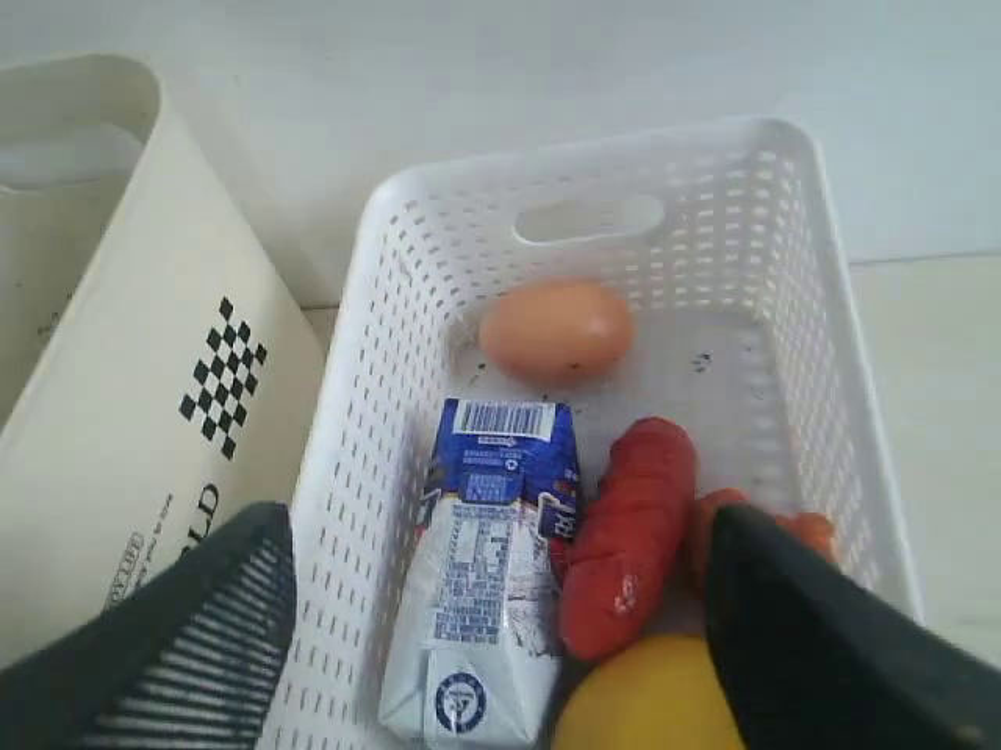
Prompt: For my lab report, what is the width of the egg? (Unit: inches) Leave out the unit.
Response: 1.6

Prompt: What depth would a depth sensor at the camera report for the egg? (Unit: inches) Leave out the unit.
Response: 11.0

Prompt: how long is the egg
(Unit: inches) Leave out the unit.
Response: 2.3

